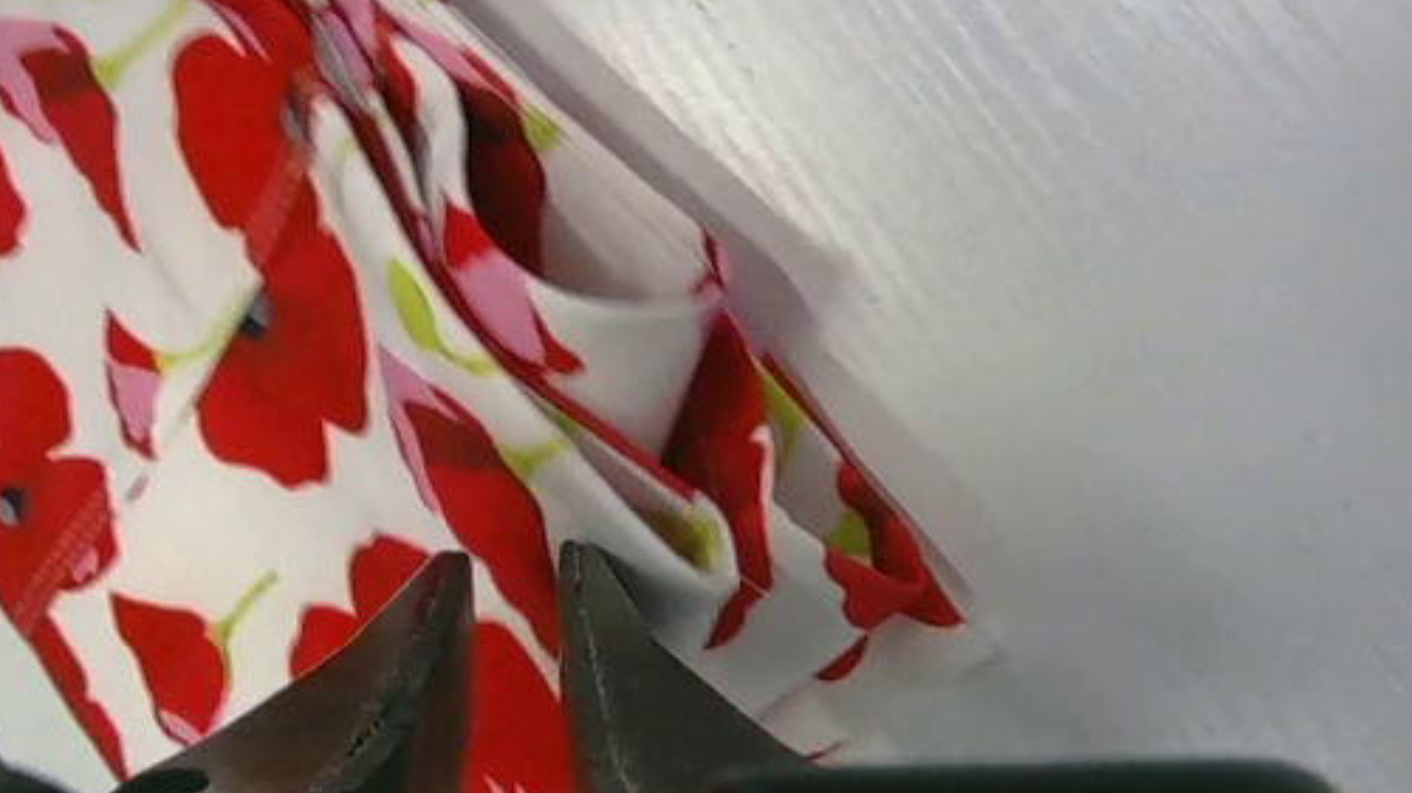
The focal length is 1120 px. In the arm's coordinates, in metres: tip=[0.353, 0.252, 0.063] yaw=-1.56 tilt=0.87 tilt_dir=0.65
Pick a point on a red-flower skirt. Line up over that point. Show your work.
Red-flower skirt: at (207, 252)
Spot straight below the gripper: (654, 507)
Offset right in the image ~ -0.079 m
Offset up in the image ~ 0.040 m
Image right, in the arm's axes = (cos(yaw), sin(yaw)) = (cos(-1.56), sin(-1.56)) = (0.011, -1.000)
Image up, in the arm's axes = (-sin(yaw), cos(yaw)) = (1.000, 0.011)
Move = offset right * image right + offset up * image up = -0.079 * (0.011, -1.000) + 0.040 * (1.000, 0.011) = (0.039, 0.079) m
Target = tip + move = (0.353, 0.252) + (0.039, 0.079) = (0.392, 0.331) m
Length of the move = sqrt(0.039**2 + 0.079**2) = 0.088 m
Lined up already (within 0.02 m)? 0.088 >= 0.02, so no
